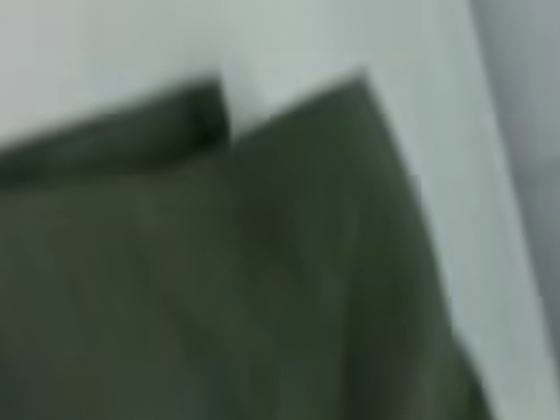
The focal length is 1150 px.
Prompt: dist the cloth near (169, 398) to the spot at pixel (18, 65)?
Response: 0.097 meters

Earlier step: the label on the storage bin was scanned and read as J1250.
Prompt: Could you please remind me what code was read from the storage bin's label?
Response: The storage bin's label was read as J1250.

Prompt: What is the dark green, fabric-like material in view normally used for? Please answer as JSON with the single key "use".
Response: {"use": "making clothing or covering things"}

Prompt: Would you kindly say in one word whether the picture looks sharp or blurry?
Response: Blurry

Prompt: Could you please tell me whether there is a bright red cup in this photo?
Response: No, there isn't.

